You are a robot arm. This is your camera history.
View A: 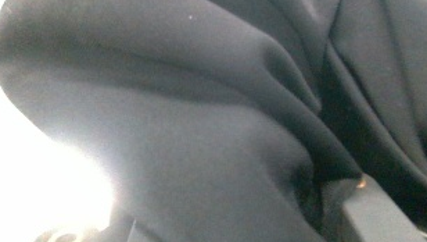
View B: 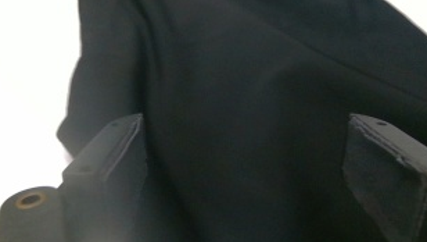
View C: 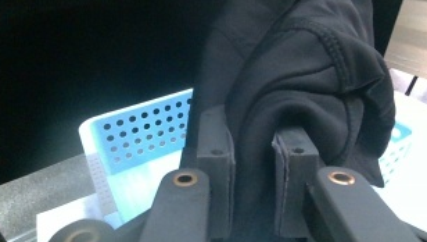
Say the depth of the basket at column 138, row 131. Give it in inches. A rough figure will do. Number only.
15
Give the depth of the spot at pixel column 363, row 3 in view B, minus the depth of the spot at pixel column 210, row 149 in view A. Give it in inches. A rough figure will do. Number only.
5
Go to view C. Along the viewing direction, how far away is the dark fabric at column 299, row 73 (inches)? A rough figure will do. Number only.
4
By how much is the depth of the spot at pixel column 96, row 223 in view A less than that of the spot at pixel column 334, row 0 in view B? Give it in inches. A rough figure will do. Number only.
6
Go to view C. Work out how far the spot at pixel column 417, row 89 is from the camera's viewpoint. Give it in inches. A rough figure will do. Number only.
68
